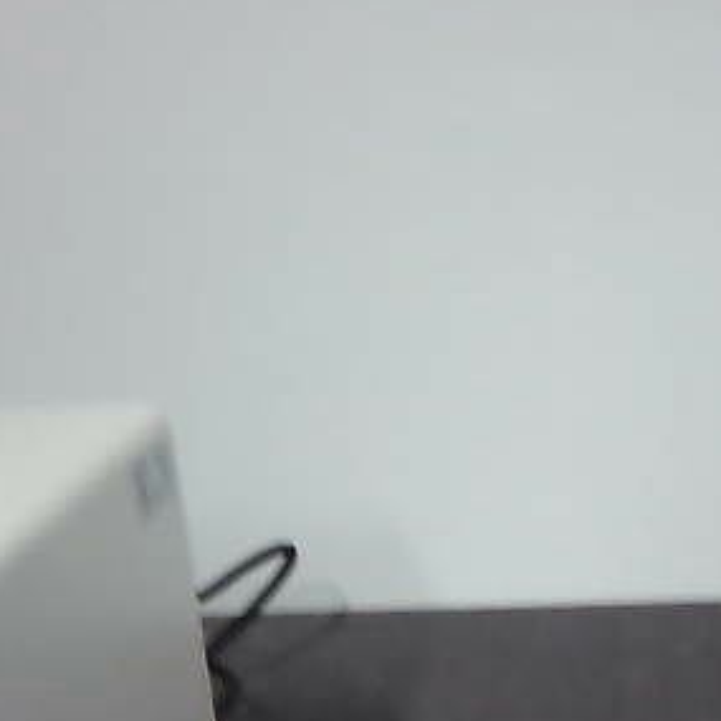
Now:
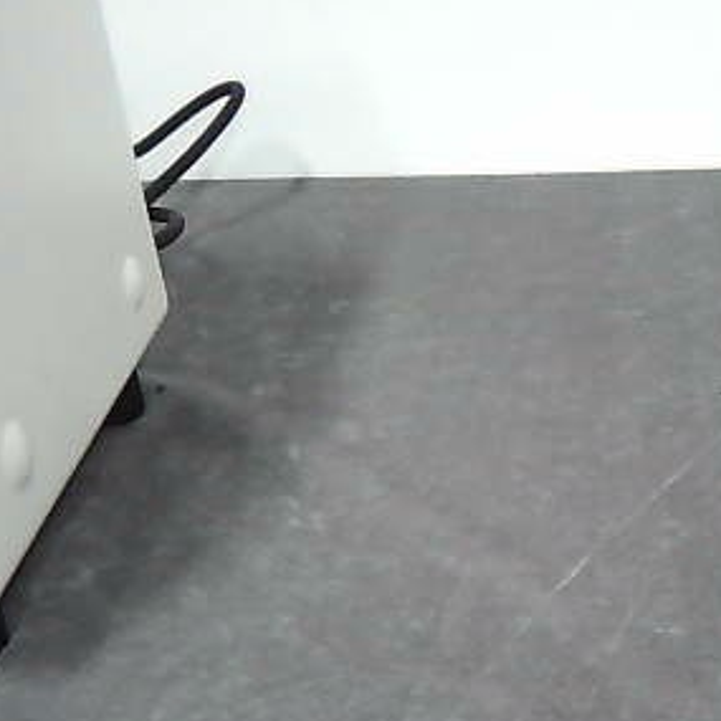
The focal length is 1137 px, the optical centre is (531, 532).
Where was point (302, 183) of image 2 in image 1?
[342, 618]
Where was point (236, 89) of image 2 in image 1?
[290, 552]
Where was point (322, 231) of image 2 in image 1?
[359, 672]
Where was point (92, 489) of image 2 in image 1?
out of view
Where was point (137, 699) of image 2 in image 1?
out of view
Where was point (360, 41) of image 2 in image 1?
[397, 503]
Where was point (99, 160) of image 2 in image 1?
[180, 688]
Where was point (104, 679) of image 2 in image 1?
out of view
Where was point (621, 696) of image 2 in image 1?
out of view
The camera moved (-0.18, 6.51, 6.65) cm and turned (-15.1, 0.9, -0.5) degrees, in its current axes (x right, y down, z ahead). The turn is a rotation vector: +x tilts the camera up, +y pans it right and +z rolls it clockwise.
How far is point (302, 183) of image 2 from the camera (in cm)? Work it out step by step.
In image 1: (342, 618)
Lens distortion: small
With the camera's turn undone = (342, 618) rotated by (15.1, -0.9, 0.5) degrees = (321, 314)
Disparity in y = 314 − 183 = 131 px
Pixels from centre = 314 − 532 = -218 px
Depth = (focal length × move down − pixels from centre × move ahead) ÷ disparity = (1137 × 6.51 − (-218) × 6.65) ÷ 131 = (7401.87 − (-1449.7)) ÷ 131 = 8851.57 ÷ 131 = 67.6 cm
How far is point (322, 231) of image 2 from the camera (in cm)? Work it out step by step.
In image 1: (359, 672)
Lens distortion: small
With the camera's turn undone = (359, 672) rotated by (15.1, -0.9, 0.5) degrees = (340, 369)
Disparity in y = 369 − 231 = 138 px
Pixels from centre = 369 − 532 = -163 px
Depth = (focal length × move down − pixels from centre × move ahead) ÷ disparity = (1137 × 6.51 − (-163) × 6.65) ÷ 138 = (7401.87 − (-1083.95)) ÷ 138 = 8485.82 ÷ 138 = 61.5 cm
